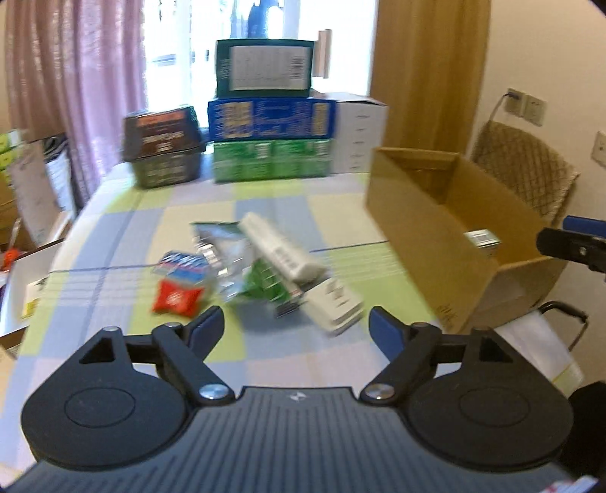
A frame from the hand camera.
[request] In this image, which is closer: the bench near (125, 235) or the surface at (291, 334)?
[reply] the surface at (291, 334)
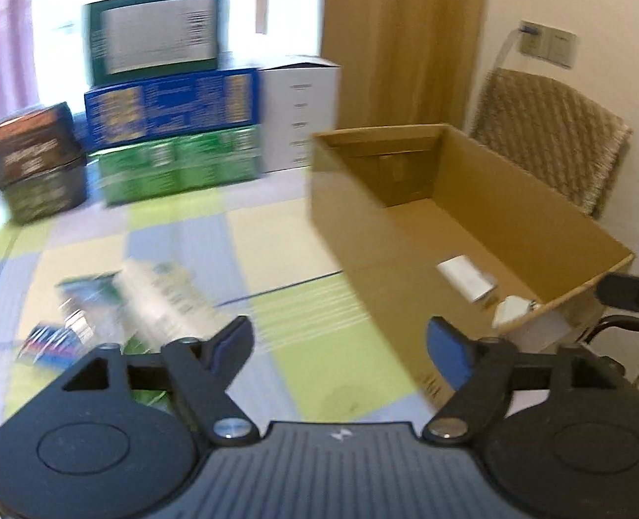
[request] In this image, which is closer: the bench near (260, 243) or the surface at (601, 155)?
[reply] the bench near (260, 243)
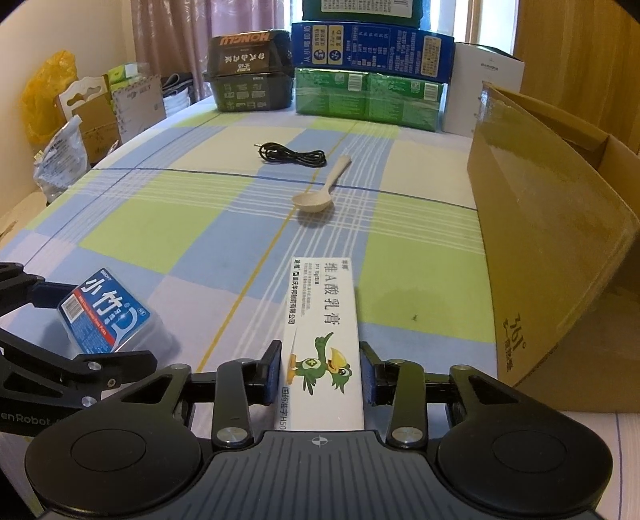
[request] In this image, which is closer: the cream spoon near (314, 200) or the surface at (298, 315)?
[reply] the surface at (298, 315)
